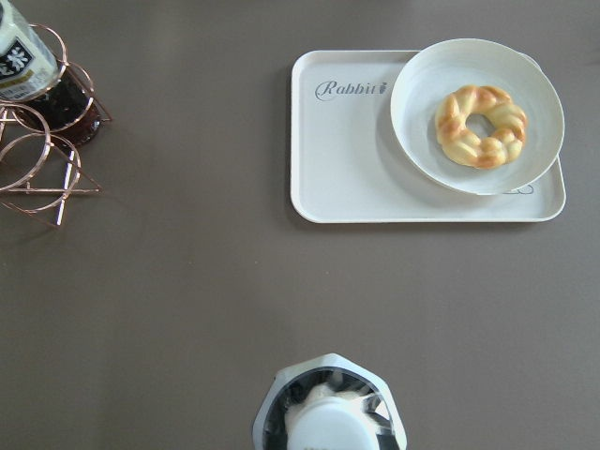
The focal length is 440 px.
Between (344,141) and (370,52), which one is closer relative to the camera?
(344,141)

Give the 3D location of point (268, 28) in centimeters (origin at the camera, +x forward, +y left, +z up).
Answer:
(58.6, 4.3, 26.8)

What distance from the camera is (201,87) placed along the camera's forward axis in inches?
21.85

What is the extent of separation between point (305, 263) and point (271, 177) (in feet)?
0.37

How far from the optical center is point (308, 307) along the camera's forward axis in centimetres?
47.8

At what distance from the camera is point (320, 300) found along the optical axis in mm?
480

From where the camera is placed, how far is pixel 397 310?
0.48 meters

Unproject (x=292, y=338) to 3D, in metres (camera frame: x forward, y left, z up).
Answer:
(0.467, 0.009, -0.119)

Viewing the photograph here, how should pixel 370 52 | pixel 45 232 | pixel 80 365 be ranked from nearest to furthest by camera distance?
pixel 80 365 → pixel 45 232 → pixel 370 52

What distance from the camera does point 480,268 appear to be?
1.626ft

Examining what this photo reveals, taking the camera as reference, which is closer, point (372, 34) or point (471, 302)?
point (471, 302)

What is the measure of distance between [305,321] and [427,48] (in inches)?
14.42

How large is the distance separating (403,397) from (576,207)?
305 millimetres

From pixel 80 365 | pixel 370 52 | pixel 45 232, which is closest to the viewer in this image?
pixel 80 365

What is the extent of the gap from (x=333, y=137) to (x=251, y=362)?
280 mm

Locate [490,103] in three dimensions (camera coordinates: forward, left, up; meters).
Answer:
(0.519, -0.227, 0.148)

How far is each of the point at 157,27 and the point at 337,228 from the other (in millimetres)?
362

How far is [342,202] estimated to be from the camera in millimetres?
510

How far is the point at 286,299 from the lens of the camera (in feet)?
1.57

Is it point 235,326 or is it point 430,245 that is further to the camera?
point 430,245

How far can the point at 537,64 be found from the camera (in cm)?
58.2

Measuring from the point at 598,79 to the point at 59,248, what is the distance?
708mm

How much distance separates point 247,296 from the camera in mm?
479
